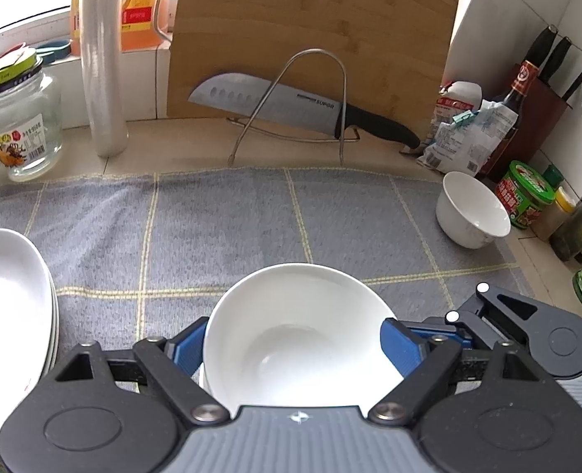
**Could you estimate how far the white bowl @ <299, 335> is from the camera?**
0.171 m

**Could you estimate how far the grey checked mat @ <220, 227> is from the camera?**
0.295 m

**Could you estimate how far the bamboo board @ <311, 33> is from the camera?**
0.296 m

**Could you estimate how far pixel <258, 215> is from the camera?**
0.316 m

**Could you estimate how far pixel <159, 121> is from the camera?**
0.395 m

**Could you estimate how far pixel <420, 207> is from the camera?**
0.389 m

